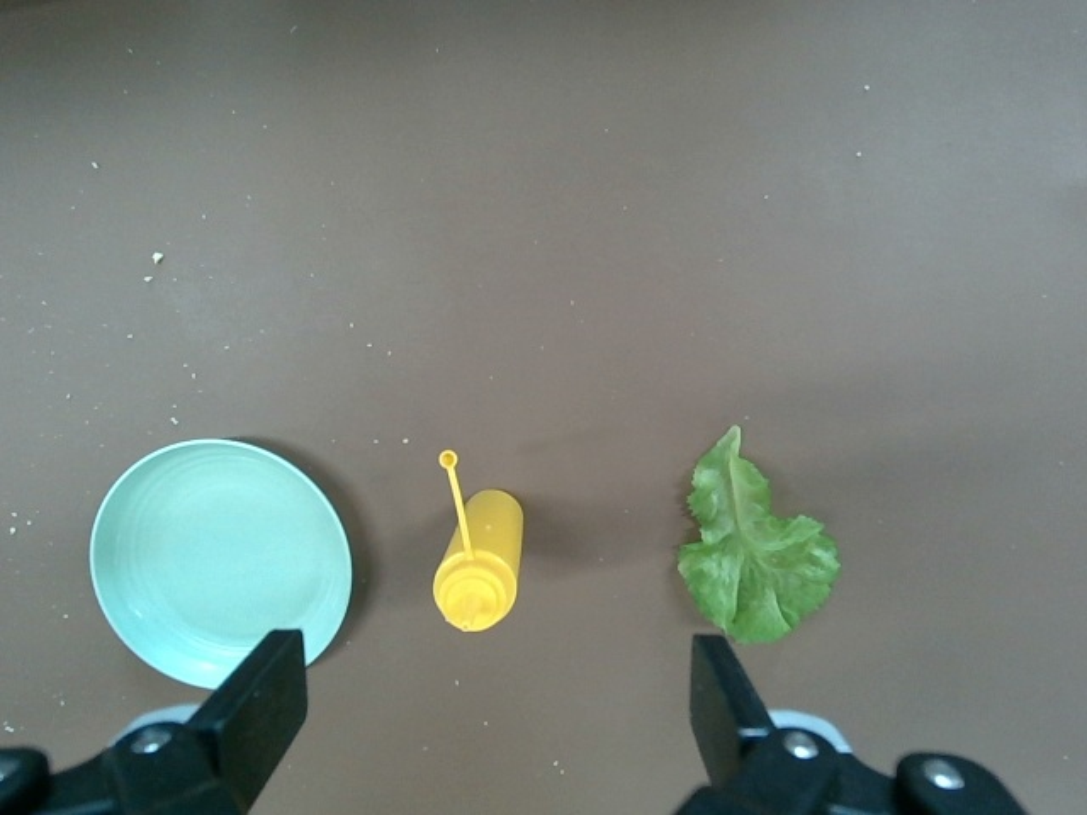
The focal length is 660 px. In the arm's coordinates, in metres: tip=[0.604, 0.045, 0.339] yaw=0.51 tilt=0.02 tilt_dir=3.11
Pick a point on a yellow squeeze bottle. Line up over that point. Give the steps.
Yellow squeeze bottle: pixel (481, 564)
Spot straight below the gripper: (538, 442)
Offset right in the image ~ -0.029 m
Offset up in the image ~ -0.046 m
Image right, in the arm's axes = (cos(yaw), sin(yaw)) = (cos(0.51), sin(0.51)) = (0.873, 0.488)
Image up, in the arm's axes = (-sin(yaw), cos(yaw)) = (-0.488, 0.873)
Move = offset right * image right + offset up * image up = -0.029 * (0.873, 0.488) + (-0.046) * (-0.488, 0.873) = (-0.003, -0.054) m
Goal = tip + move = (0.604, 0.045) + (-0.003, -0.054) = (0.601, -0.009) m
Length of the move = sqrt((-0.003)**2 + (-0.054)**2) = 0.054 m
Already lined up (within 0.02 m)? 0.054 >= 0.02, so no
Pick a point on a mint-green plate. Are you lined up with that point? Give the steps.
Mint-green plate: pixel (221, 550)
Spot straight below the gripper: (538, 442)
Offset right in the image ~ -0.250 m
Offset up in the image ~ -0.082 m
Image right, in the arm's axes = (cos(yaw), sin(yaw)) = (cos(0.51), sin(0.51)) = (0.873, 0.488)
Image up, in the arm's axes = (-sin(yaw), cos(yaw)) = (-0.488, 0.873)
Move = offset right * image right + offset up * image up = -0.250 * (0.873, 0.488) + (-0.082) * (-0.488, 0.873) = (-0.178, -0.194) m
Goal = tip + move = (0.604, 0.045) + (-0.178, -0.194) = (0.426, -0.149) m
Length of the move = sqrt((-0.178)**2 + (-0.194)**2) = 0.263 m
Lined up (within 0.02 m)? 0.263 >= 0.02, so no
